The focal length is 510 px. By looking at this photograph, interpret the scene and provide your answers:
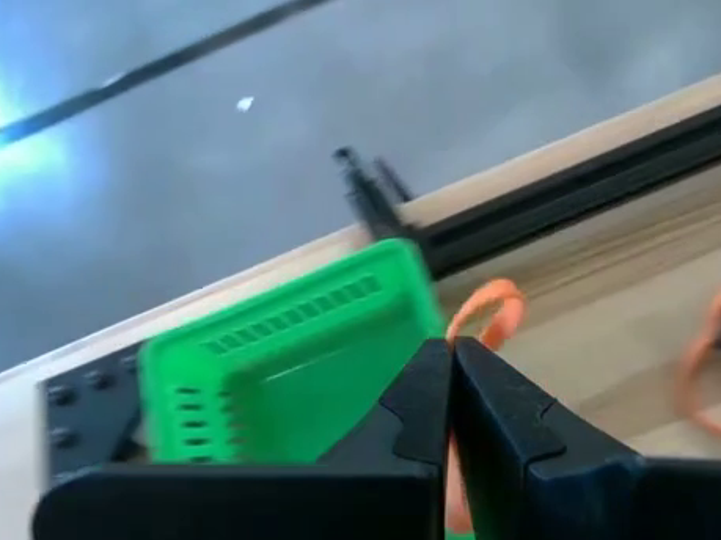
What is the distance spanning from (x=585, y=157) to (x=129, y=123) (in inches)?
63.99

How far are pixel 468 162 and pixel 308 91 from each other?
51.6cm

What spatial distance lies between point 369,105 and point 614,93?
0.617 meters

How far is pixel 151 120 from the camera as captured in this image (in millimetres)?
1571

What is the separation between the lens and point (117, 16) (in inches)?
70.16

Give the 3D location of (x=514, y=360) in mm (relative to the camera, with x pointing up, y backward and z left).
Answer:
(-40, -217, -68)

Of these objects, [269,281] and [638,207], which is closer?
[638,207]

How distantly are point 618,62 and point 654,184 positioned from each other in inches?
47.25

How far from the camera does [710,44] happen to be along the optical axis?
44.89 inches

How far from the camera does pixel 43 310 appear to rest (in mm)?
1437

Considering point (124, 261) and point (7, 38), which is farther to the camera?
point (7, 38)

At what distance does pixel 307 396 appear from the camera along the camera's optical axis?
0.235m

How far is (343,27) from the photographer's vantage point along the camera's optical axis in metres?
1.489

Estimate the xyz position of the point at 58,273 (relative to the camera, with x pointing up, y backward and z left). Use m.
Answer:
(-0.011, -1.464, 0.820)

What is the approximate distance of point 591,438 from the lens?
0.200 feet

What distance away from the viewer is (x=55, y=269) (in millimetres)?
1472

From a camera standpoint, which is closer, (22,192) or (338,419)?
(338,419)
